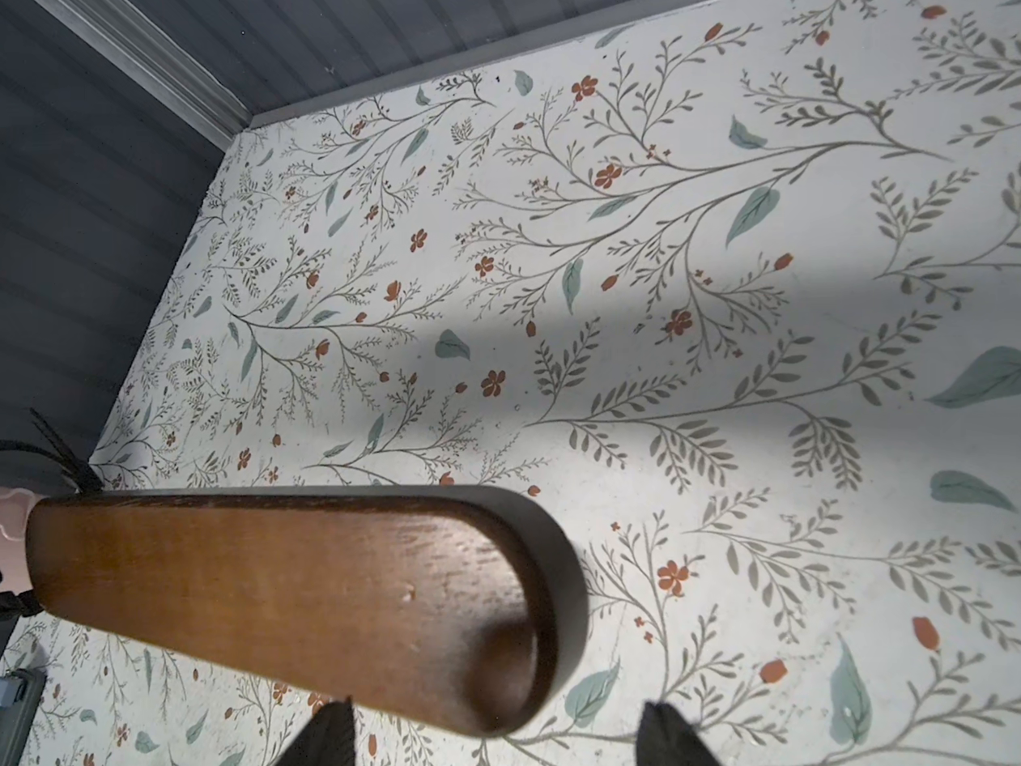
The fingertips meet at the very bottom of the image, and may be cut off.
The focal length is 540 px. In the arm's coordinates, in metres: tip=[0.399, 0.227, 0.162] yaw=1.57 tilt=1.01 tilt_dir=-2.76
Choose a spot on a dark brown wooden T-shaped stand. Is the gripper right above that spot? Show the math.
Dark brown wooden T-shaped stand: at (408, 599)
Spot straight below the gripper: (519, 732)
Error right in the image ≈ -0.021 m
Error up in the image ≈ 0.022 m
Image right, in the arm's axes = (cos(yaw), sin(yaw)) = (cos(1.57), sin(1.57)) = (0.001, 1.000)
Image up, in the arm's axes = (-sin(yaw), cos(yaw)) = (-1.000, 0.001)
Move = error right · image right + error up · image up = -0.021 · (0.001, 1.000) + 0.022 · (-1.000, 0.001) = (-0.022, -0.021) m
New position = tip + move = (0.399, 0.227) + (-0.022, -0.021) = (0.377, 0.206) m
Distance to move = √((-0.022)² + (-0.021)²) = 0.030 m
Lined up (within 0.02 m)? 0.030 ≥ 0.02, so no
